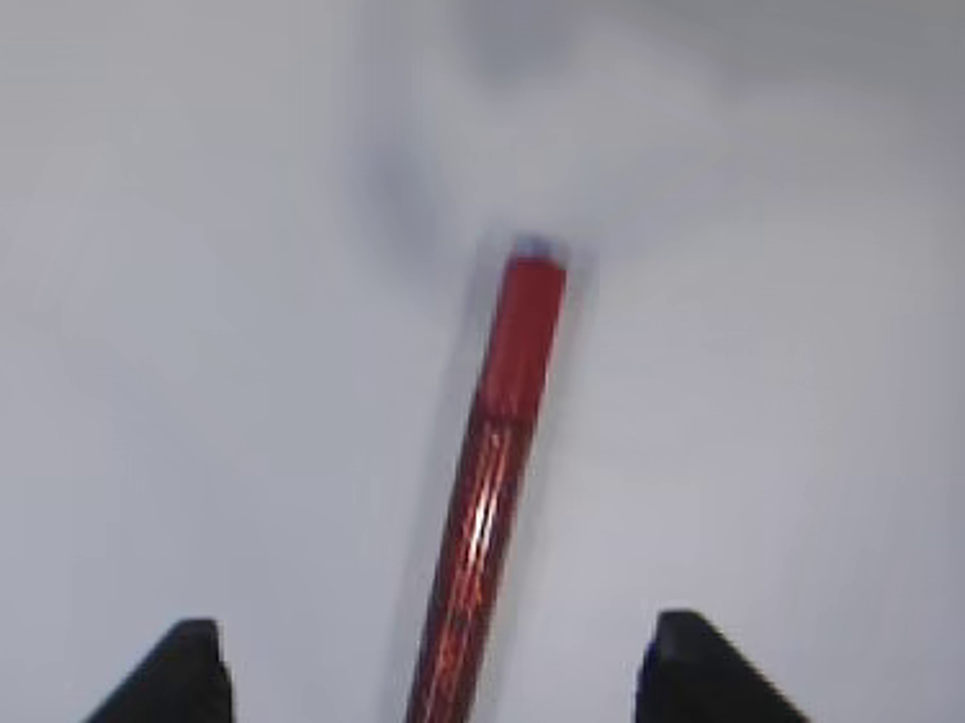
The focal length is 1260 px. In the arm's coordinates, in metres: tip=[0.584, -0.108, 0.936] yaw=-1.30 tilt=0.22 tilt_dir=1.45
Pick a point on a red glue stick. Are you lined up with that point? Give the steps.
Red glue stick: at (482, 526)
Spot straight below the gripper: (558, 286)
Gap right in the picture ≈ -0.014 m
Gap up in the picture ≈ -0.049 m
Picture right, in the arm's axes = (cos(yaw), sin(yaw)) = (cos(-1.30), sin(-1.30)) = (0.267, -0.964)
Picture up, in the arm's axes = (-sin(yaw), cos(yaw)) = (0.964, 0.267)
Move = gap right × picture right + gap up × picture up = -0.014 × (0.267, -0.964) + (-0.049) × (0.964, 0.267) = (-0.051, 0.000) m
Goal = tip + move = (0.584, -0.108) + (-0.051, 0.000) = (0.533, -0.108) m
Distance to move = √((-0.051)² + 0.000²) = 0.051 m
Lined up (within 0.02 m)? 0.051 ≥ 0.02, so no
